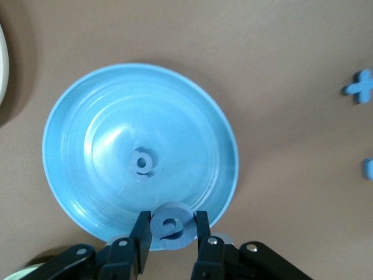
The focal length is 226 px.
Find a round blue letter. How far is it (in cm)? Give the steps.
Location: (172, 226)
Edges: (170, 203), (176, 249)
Apparent size = sqrt((176 - 170)^2 + (249 - 203)^2) = 46 px
Physical size ≈ 3.0 cm
Distance from the camera = focal length * physical size / apparent size = 226 * 3.0 / 46 = 14.7 cm
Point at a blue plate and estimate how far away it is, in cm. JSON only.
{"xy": [99, 116], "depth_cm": 23.6}
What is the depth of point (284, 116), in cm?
23.0
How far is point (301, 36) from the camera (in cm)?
21.0
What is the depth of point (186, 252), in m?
0.281
